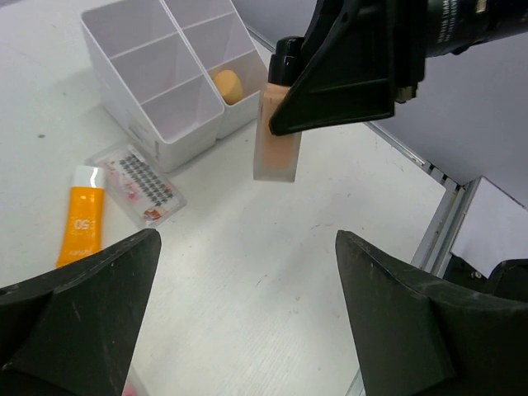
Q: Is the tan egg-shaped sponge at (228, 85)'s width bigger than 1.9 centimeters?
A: Yes
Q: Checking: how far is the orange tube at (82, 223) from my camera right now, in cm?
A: That's 35.2 centimeters.
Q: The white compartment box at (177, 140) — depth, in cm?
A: The camera is 37.1 centimeters from the white compartment box at (177, 140).
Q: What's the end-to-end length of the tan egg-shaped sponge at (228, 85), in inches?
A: Estimated 1.6 inches.
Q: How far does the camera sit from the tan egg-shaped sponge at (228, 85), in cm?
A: Depth: 40.8 centimeters.
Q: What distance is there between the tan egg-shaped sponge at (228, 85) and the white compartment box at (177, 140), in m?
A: Looks like 0.101 meters.
